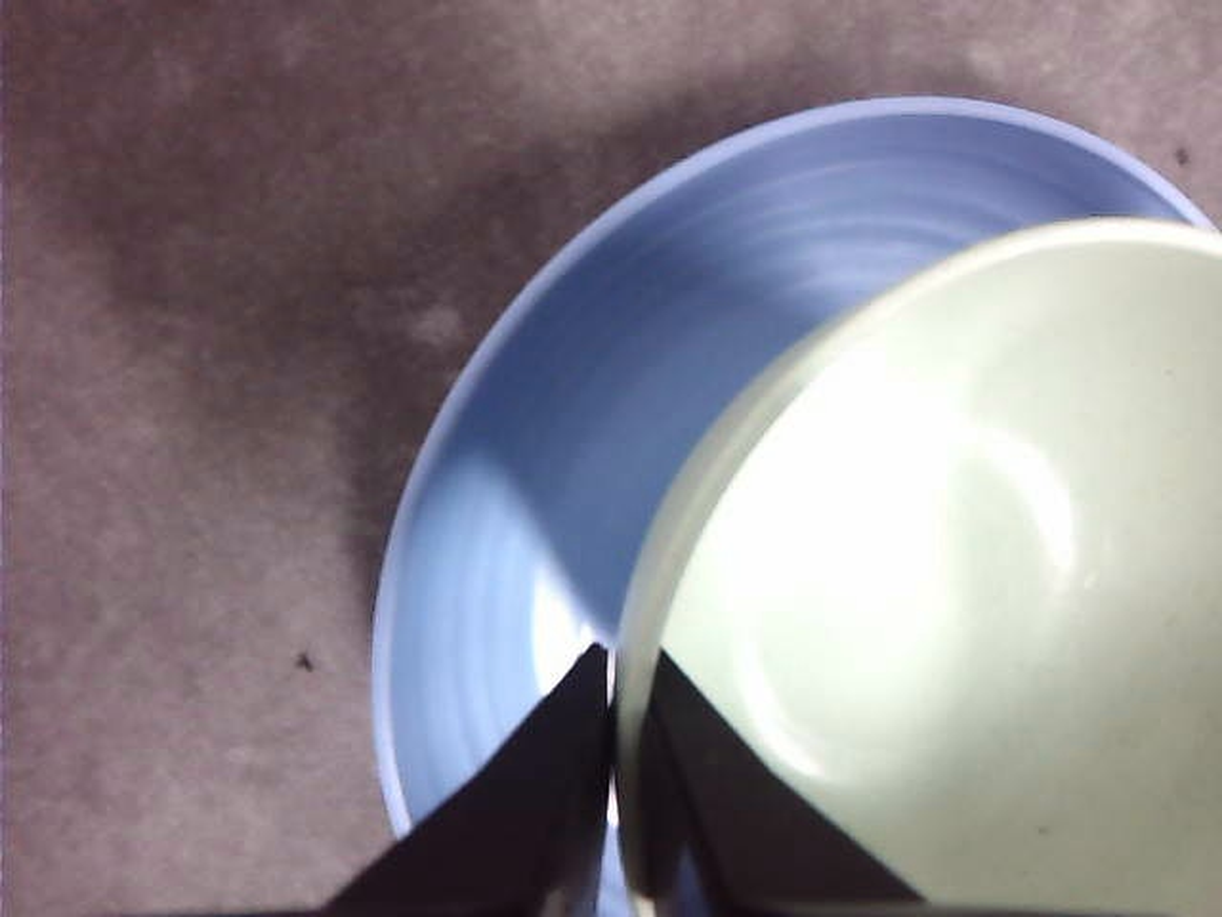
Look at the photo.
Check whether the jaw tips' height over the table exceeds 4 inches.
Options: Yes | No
No
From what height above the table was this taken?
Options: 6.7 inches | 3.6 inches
6.7 inches
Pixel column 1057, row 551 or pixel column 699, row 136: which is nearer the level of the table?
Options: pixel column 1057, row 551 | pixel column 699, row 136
pixel column 699, row 136
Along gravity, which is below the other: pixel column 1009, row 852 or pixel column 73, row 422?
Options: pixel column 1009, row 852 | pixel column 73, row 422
pixel column 73, row 422
